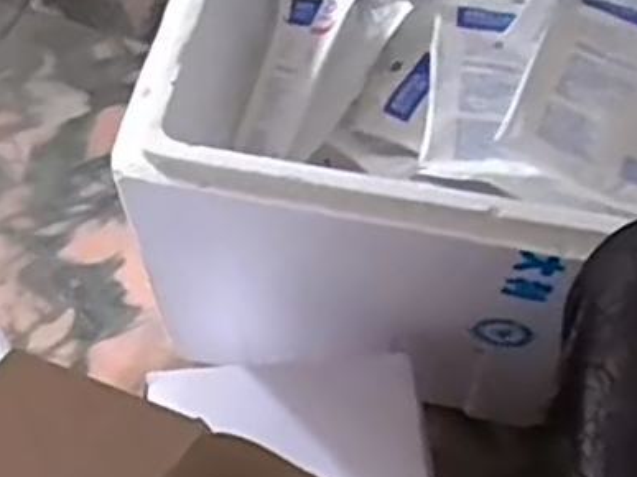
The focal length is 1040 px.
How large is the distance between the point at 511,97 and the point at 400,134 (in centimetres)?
8.6

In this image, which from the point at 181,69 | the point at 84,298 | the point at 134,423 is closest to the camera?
the point at 134,423

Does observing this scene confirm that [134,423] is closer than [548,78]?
Yes

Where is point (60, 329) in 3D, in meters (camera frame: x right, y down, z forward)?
(-0.236, 0.083, 0.940)

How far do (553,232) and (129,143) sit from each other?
27.6 centimetres

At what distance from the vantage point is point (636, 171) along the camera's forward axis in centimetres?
69.6

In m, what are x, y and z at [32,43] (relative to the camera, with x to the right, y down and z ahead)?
(-0.301, -0.205, 1.089)

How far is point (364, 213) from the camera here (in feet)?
2.146

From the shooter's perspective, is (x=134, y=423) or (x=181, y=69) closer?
(x=134, y=423)

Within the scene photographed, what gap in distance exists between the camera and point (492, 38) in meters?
0.750

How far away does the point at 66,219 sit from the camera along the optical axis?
1.018m

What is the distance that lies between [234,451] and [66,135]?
61.0 centimetres

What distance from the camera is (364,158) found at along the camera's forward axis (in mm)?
762

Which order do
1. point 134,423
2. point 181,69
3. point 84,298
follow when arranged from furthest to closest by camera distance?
point 84,298 > point 181,69 > point 134,423

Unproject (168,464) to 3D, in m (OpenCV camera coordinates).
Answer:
(-0.074, 0.112, 0.509)

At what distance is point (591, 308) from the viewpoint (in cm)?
48.9

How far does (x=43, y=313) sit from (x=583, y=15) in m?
0.531

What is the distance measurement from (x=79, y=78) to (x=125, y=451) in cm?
65.7

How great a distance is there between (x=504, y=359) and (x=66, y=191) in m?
0.483

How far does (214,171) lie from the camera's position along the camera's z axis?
657mm

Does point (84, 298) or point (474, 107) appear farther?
point (84, 298)

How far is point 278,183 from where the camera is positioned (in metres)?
0.653

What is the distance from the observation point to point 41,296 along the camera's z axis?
3.090ft
